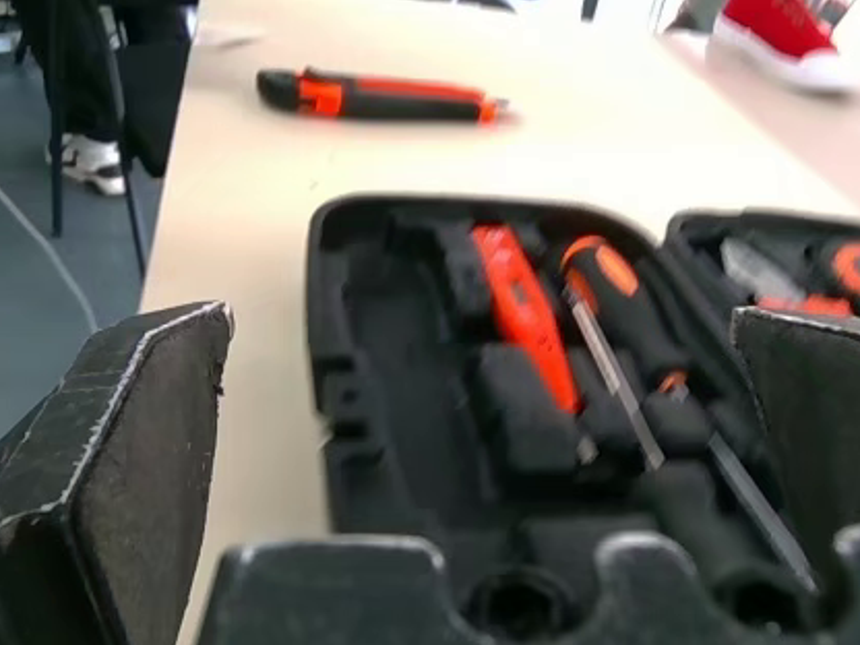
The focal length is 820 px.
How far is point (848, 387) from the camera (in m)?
0.077
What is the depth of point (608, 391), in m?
0.254
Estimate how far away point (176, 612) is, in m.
0.077
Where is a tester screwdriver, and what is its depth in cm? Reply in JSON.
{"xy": [319, 94], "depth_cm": 44.9}
